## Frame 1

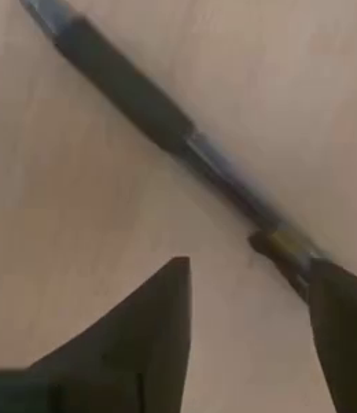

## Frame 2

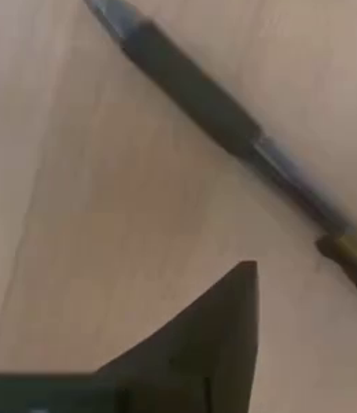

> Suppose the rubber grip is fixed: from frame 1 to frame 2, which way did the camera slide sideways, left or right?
left
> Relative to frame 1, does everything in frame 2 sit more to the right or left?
right
